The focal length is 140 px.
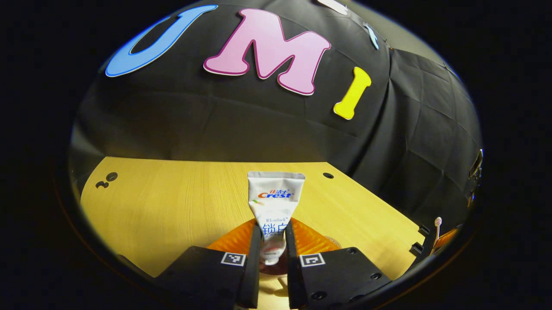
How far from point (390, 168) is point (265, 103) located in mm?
900

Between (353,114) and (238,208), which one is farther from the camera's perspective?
(353,114)

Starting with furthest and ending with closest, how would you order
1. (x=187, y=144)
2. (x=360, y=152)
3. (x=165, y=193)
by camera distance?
1. (x=360, y=152)
2. (x=187, y=144)
3. (x=165, y=193)

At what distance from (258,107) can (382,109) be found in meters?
0.795

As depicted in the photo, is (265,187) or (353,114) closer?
(265,187)

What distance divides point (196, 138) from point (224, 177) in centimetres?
16.2

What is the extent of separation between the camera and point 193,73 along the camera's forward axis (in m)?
0.240

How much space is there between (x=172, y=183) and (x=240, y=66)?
1.293ft

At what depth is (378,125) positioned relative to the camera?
0.666 metres

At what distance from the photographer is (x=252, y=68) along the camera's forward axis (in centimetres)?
29.6

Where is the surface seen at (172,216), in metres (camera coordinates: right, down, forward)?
(-0.208, 0.136, 0.200)

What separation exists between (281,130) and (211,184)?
0.989 feet

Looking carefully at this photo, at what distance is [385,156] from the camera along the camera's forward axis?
2.261 feet

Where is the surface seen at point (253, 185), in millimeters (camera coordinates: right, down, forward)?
(-18, 27, 117)

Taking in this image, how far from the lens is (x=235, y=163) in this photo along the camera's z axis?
48.7 cm

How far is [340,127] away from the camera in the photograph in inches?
22.36

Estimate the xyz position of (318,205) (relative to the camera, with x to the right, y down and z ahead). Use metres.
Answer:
(0.129, 0.155, 0.366)

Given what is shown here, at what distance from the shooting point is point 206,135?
0.380 m

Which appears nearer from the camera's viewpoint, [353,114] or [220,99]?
[220,99]

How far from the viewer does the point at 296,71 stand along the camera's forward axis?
341 millimetres

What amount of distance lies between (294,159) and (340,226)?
37.0 centimetres

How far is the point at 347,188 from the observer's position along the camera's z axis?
0.493 meters

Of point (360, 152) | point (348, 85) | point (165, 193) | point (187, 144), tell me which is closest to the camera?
point (165, 193)
